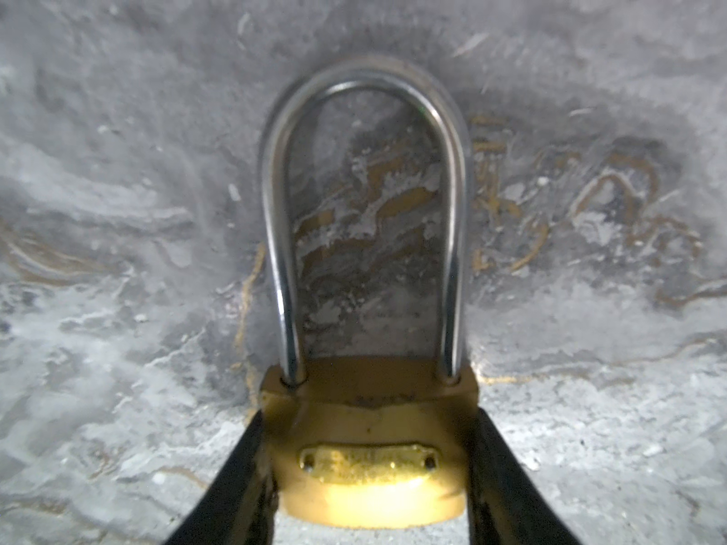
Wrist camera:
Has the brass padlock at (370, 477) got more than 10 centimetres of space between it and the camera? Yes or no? no
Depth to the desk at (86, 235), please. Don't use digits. eight centimetres
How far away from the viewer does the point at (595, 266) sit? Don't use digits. eight centimetres
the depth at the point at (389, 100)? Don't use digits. six centimetres
